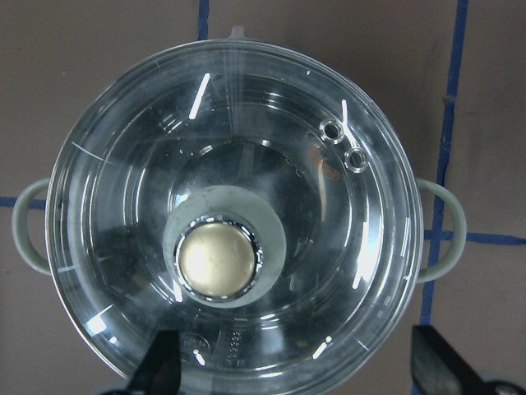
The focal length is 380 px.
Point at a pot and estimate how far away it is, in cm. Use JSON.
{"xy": [233, 206], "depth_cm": 19.6}
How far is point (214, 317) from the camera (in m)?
0.293
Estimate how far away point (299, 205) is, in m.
0.311
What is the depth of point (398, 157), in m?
0.236
